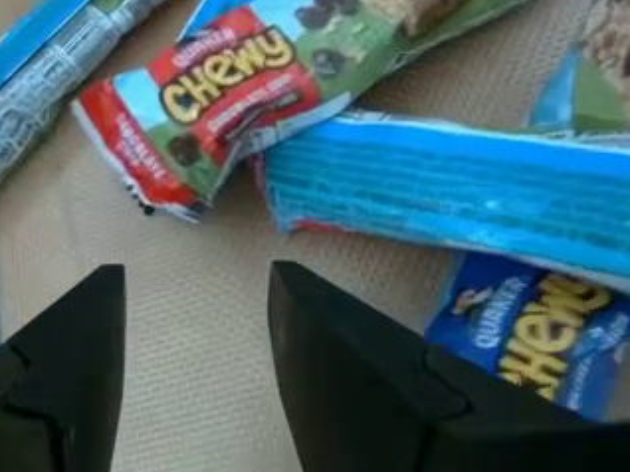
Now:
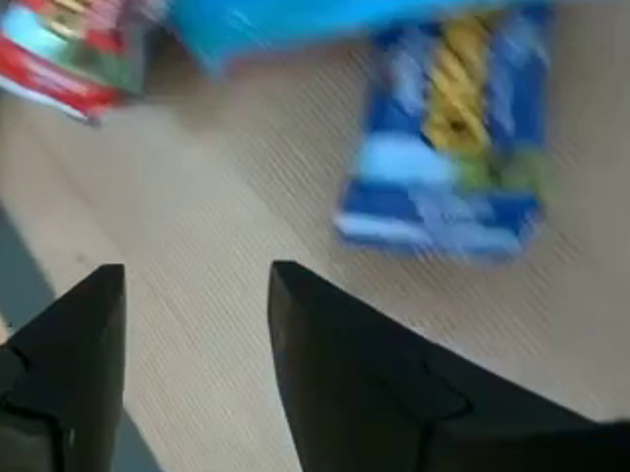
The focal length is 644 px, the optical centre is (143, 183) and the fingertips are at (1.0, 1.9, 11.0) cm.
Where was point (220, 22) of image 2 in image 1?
[309, 180]
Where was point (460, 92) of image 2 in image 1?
[542, 349]
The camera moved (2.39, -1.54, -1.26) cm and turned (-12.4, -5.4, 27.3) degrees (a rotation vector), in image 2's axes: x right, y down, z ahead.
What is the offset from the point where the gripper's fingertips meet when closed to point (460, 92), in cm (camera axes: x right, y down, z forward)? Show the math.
In image 1: (542, 349)
Lens distortion: small
Without the rotation = (542, 349) rotated by (12.4, 5.4, -27.3) degrees = (631, -10)
Parallax in x = 631 − 460 = 171 px
Pixels from centre = 631 − 143 = 488 px
Depth = (focal length × move right − pixels from centre × move ahead) / parallax = (644 × 2.39 − 488 × (-1.26)) / 171 = (1539.16 − (-614.88)) / 171 = 2154.04 / 171 = 12.6 cm
Right of the camera = (x − centre x) × depth / focal length = (460 − 143) × 12.6 / 644 = 6.2 cm
Down from the camera = (y − centre y) × depth / focal length = (92 − 183) × 12.6 / 644 = -1.8 cm
Offset = (right, down, depth) − fingertips = (6.2, -1.8, 12.6) − (1.0, 1.9, 11.0) = (5.2, -3.7, 1.6) cm
Is that point where the fingertips would close? no
